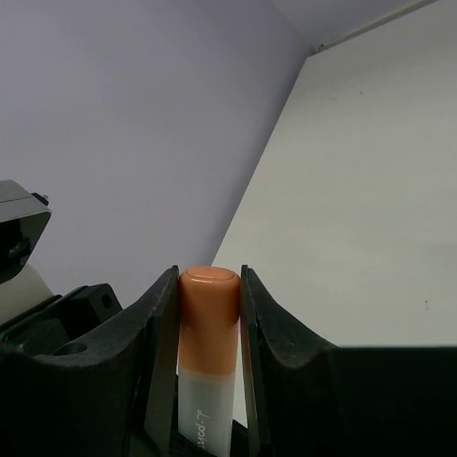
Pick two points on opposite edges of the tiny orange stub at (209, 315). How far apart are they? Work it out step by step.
Physical size ≈ 4.3 cm
Endpoints: (209, 267), (209, 373)
Size in the image = 373 - 267 = 106 px
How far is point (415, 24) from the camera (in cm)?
49.8
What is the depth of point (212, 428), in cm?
16.1
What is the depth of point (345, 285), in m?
0.40
